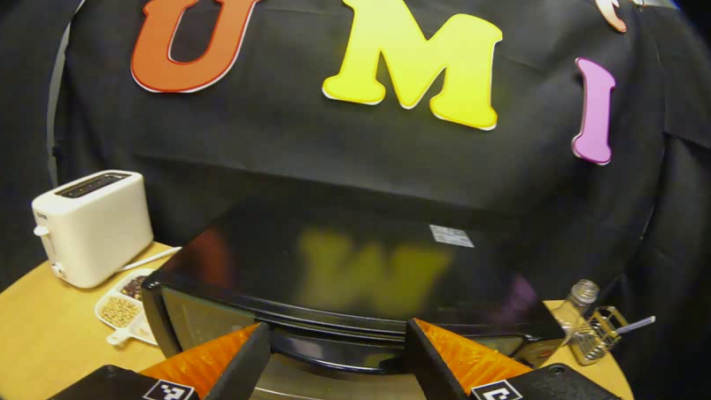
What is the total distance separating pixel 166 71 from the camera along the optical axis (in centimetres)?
40.1

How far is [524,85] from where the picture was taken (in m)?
0.447

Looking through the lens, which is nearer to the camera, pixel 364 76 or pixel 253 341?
pixel 253 341

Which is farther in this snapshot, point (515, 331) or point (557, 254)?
point (557, 254)

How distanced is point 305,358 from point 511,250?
1.852 ft

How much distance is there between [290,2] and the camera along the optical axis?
0.392m

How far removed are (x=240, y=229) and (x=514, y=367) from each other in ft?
0.769

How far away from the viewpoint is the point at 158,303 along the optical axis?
0.476 feet

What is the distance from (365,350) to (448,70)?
1.630ft

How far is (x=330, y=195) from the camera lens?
0.489 m

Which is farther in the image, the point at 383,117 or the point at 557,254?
the point at 557,254

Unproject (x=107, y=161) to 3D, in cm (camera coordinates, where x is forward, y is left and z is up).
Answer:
(44.1, 54.5, 10.5)

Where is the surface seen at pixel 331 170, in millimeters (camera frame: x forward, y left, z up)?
(479, 41, 58)

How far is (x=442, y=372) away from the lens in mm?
86

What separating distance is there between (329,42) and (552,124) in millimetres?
471

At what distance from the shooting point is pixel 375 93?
44.5 cm

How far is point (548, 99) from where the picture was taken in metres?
0.449

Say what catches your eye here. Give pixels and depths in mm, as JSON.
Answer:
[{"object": "oven", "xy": [345, 274], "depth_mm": 197}]
